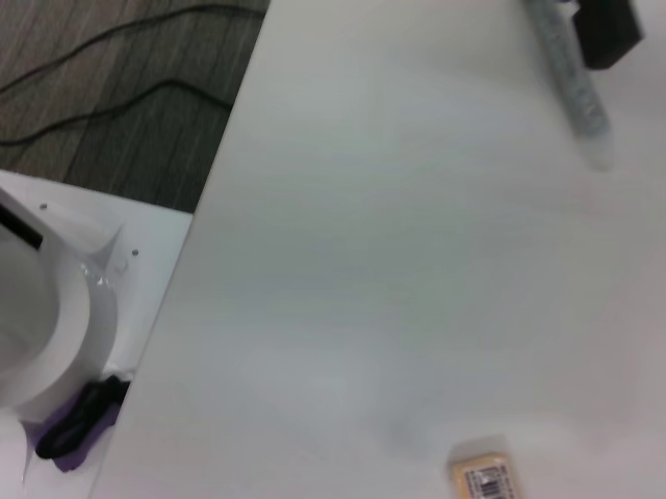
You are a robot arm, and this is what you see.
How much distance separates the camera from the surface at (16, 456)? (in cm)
68.5 cm, roughly.
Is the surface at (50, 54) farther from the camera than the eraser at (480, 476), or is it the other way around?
The surface at (50, 54), it's more distant.
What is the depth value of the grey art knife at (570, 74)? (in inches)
Its depth is about 11.5 in.
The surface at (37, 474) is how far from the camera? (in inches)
Approximately 26.8 in.
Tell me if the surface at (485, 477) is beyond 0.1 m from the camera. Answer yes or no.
Yes.
